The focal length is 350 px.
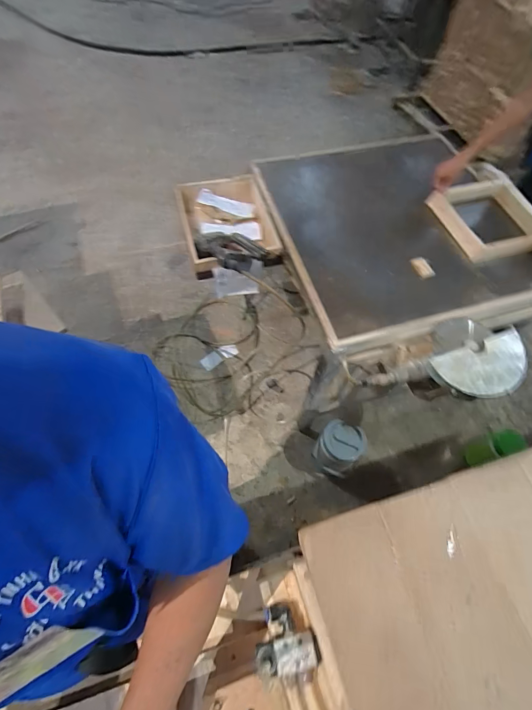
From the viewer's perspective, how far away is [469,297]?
1014 millimetres

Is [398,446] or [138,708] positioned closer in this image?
[138,708]

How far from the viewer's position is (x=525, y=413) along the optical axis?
167.3 centimetres

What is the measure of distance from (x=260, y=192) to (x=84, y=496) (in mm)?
1306

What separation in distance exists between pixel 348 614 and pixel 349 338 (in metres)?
0.648

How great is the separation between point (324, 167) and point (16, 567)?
1.508 meters

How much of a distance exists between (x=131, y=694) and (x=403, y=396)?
59.23 inches

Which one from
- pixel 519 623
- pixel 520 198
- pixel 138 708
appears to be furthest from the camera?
pixel 520 198

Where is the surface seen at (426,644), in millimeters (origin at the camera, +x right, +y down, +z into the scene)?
(189, 342, 411)

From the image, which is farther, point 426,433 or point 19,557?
point 426,433

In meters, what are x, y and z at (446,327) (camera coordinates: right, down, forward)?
(0.509, -0.078, 0.995)

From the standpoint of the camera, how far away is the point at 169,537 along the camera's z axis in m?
0.267

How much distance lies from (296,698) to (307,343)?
4.580 ft

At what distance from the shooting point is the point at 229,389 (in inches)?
64.10

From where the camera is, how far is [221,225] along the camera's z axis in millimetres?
1297

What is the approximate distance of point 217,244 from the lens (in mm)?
1167

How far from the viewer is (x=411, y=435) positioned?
4.947 ft

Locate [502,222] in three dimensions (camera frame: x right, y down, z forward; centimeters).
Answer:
(82.3, -46.2, 123.2)

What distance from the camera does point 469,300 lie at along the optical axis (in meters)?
1.010

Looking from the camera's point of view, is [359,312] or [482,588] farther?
[359,312]

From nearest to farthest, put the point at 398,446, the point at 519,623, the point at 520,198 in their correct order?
the point at 519,623 < the point at 520,198 < the point at 398,446

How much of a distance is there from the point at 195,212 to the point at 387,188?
0.724 metres

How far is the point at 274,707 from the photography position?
43.0 centimetres
